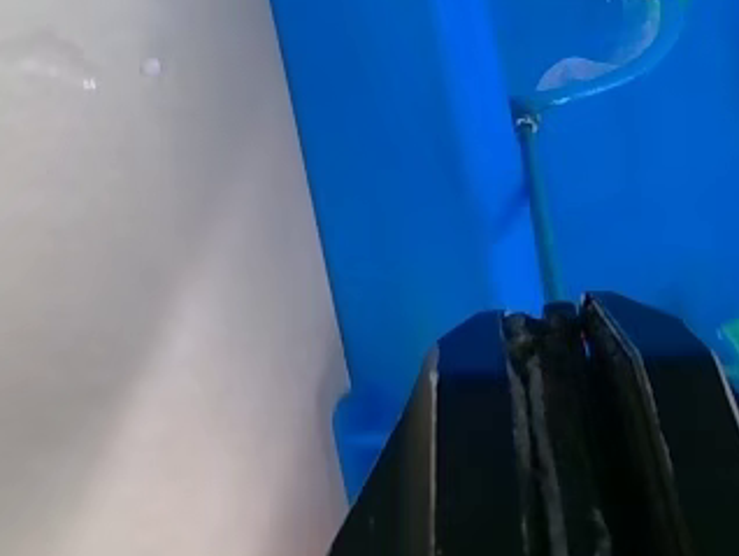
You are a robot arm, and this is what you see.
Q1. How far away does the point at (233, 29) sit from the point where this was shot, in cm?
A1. 21.5 centimeters

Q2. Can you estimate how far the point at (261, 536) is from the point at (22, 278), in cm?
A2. 7.2 centimeters

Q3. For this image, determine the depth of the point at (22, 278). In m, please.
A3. 0.189 meters

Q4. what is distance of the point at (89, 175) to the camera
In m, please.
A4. 0.197 meters

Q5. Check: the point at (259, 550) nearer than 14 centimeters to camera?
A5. No

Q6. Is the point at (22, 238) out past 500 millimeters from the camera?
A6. No

